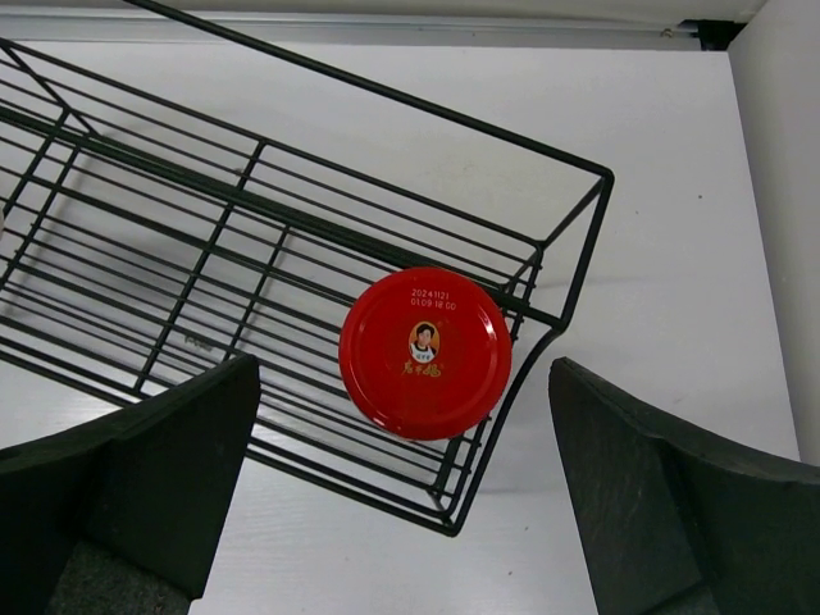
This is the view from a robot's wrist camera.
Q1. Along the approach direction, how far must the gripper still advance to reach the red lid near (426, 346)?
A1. around 2.9cm

